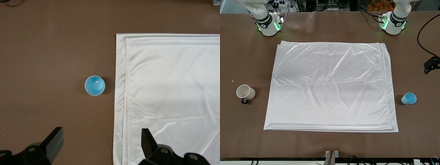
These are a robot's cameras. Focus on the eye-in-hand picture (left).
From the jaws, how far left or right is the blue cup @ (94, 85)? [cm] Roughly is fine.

left 6 centimeters

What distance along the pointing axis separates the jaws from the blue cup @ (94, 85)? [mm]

approx. 426 millimeters

